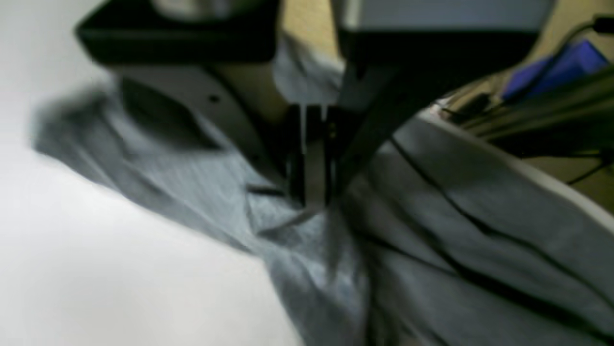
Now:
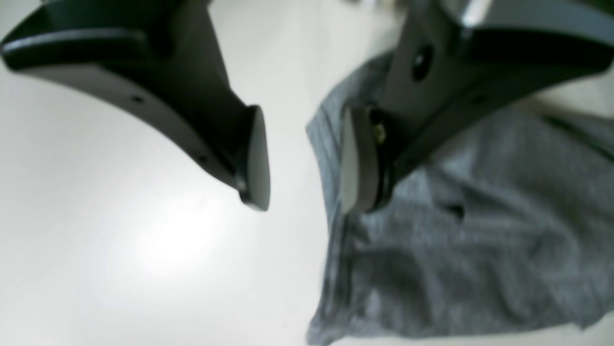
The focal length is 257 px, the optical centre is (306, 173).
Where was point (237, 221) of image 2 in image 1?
[57, 190]
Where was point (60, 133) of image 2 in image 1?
out of view
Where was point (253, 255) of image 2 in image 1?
[59, 226]
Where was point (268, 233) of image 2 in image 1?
[79, 212]
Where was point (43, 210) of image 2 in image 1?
out of view
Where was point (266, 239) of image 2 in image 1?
[75, 216]
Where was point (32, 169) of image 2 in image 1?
out of view
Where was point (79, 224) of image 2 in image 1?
out of view
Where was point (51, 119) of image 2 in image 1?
out of view
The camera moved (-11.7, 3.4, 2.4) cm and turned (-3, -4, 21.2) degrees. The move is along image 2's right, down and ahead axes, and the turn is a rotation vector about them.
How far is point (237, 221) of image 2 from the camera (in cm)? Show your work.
In image 1: (57, 190)
Lens distortion: small
Corrected for the turn = (57, 190) rotated by (3, 4, -21.2) degrees = (110, 256)
Parallax in x = 110 - 237 = -127 px
Pixels from centre = 110 - 306 = -196 px
Depth = (focal length * move right - pixels from centre * move ahead) / parallax = (257 * (-11.7) - (-196) * 2.4) / (-127) = (-3006.9 - (-470.4)) / (-127) = -2536.5 / (-127) = 20.0 cm
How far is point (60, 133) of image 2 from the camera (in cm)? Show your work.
In image 1: out of view, so can't triangulate
Depth ~ 21.7 cm
